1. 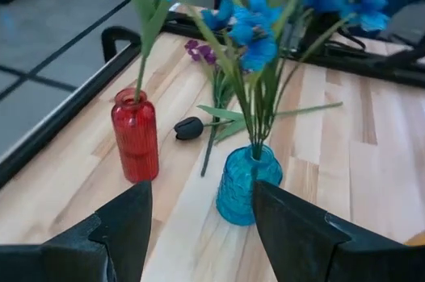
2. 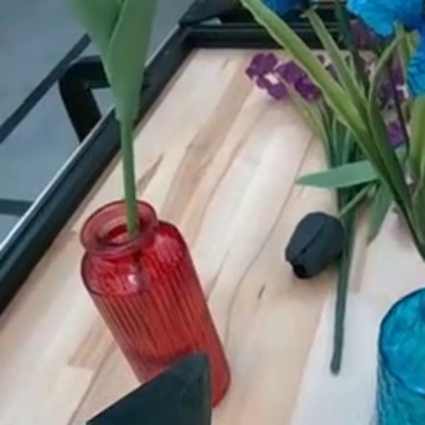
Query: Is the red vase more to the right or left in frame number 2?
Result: Left
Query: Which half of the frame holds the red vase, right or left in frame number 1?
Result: Left
